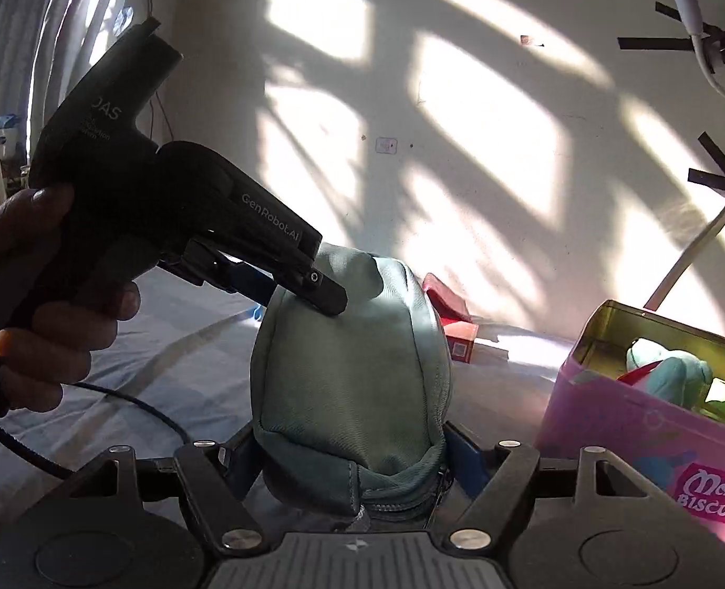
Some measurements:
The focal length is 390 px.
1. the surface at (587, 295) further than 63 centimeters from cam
No.
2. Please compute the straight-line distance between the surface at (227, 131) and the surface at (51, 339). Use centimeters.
roughly 66 centimeters
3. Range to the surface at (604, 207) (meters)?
Depth: 0.41 meters.
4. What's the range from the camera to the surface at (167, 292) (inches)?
The depth is 19 inches.
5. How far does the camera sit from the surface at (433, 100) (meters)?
Depth: 0.48 meters.
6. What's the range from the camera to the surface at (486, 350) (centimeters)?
Maybe 39 centimeters.
